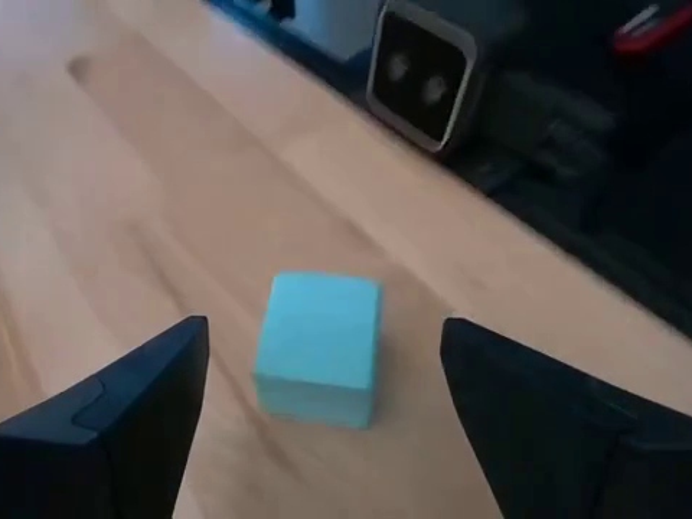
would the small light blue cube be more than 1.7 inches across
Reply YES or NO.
NO

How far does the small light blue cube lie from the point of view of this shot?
4.6 inches

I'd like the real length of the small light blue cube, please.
1.6 inches

